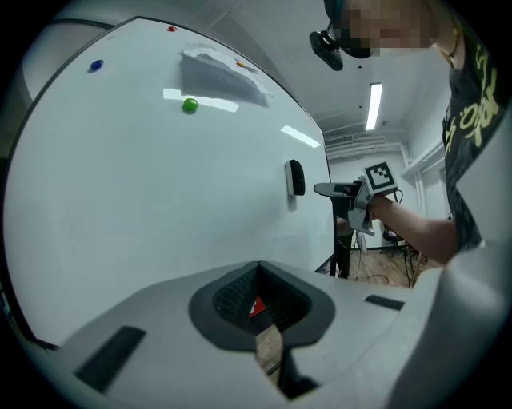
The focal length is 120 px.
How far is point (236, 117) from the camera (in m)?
0.254
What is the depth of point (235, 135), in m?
0.248
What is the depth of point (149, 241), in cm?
13.1
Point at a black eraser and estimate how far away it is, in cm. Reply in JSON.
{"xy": [298, 178], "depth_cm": 34.5}
